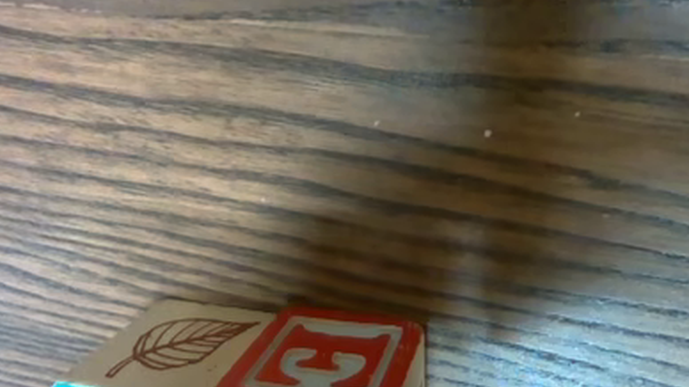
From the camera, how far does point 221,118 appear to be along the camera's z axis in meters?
0.110

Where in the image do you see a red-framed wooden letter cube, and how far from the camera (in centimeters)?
(327, 366), 9.8 centimeters

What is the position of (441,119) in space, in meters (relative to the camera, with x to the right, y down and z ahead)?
(0.016, -0.012, 0.096)

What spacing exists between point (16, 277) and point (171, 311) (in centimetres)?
4.4

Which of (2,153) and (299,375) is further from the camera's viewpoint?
(2,153)

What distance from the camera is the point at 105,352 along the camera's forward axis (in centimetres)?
11.1

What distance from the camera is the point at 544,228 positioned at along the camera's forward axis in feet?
0.311

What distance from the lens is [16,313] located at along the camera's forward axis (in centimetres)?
14.6

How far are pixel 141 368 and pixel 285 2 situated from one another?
0.067 m

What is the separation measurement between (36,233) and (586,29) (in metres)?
0.119

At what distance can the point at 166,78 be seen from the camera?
0.366 feet

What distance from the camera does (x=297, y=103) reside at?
4.10 inches

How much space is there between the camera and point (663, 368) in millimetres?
95

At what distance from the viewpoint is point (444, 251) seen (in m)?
0.103

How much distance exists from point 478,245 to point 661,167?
0.033m

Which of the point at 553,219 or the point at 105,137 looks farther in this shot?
the point at 105,137

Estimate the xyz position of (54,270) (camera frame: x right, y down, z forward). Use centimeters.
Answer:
(-6.4, 1.8, 13.7)
